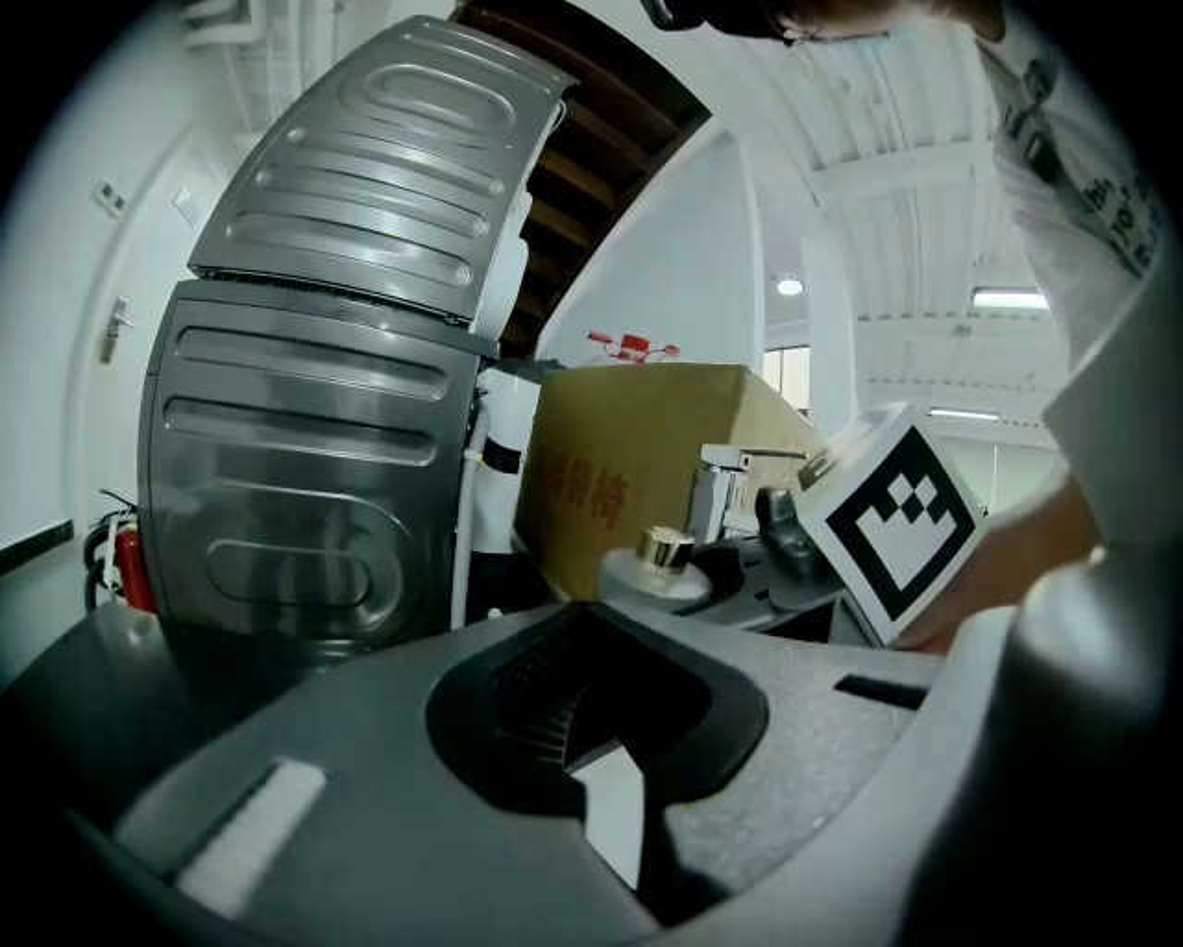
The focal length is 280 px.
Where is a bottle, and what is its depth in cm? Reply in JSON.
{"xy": [655, 574], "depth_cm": 14.5}
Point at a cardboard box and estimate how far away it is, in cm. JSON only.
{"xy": [618, 439], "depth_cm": 47.0}
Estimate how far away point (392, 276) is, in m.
0.297
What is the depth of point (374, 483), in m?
0.326
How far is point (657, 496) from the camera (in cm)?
39.4
